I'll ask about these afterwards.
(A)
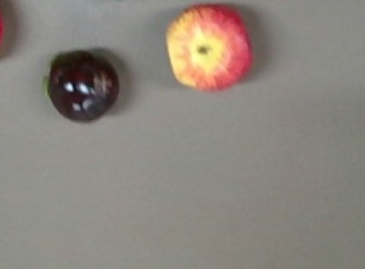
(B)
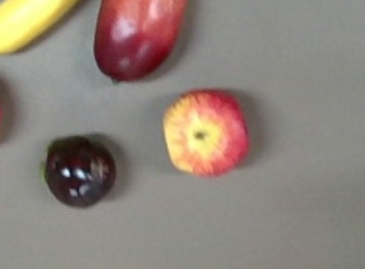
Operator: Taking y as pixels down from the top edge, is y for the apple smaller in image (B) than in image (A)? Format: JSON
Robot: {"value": "no"}
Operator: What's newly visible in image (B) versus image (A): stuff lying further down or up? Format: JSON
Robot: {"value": "up"}
